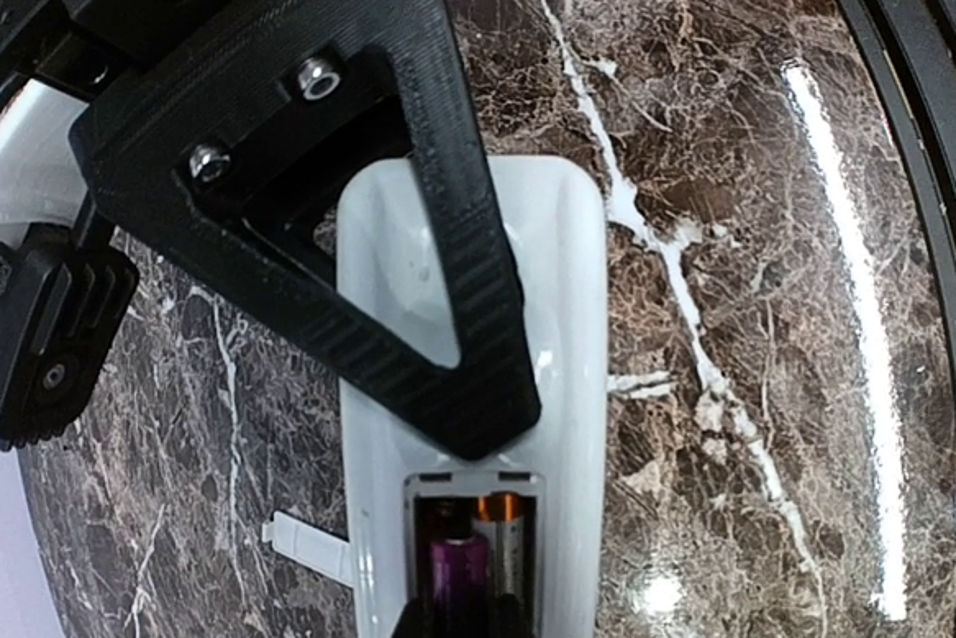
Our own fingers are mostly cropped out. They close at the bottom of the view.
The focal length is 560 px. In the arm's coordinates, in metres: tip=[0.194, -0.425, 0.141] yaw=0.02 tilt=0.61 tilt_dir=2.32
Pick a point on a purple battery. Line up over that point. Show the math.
Purple battery: pixel (458, 560)
Spot straight below the gripper: (463, 618)
Offset right in the image ≈ 0.001 m
Offset up in the image ≈ 0.014 m
Image right, in the arm's axes = (cos(yaw), sin(yaw)) = (cos(0.02), sin(0.02)) = (1.000, 0.020)
Image up, in the arm's axes = (-sin(yaw), cos(yaw)) = (-0.020, 1.000)
Move = offset right × image right + offset up × image up = 0.001 × (1.000, 0.020) + 0.014 × (-0.020, 1.000) = (0.001, 0.014) m
New position = tip + move = (0.194, -0.425) + (0.001, 0.014) = (0.195, -0.411) m
Length of the move = √(0.001² + 0.014²) = 0.014 m
Lined up to begin with (within 0.02 m)? 0.014 < 0.02, so yes
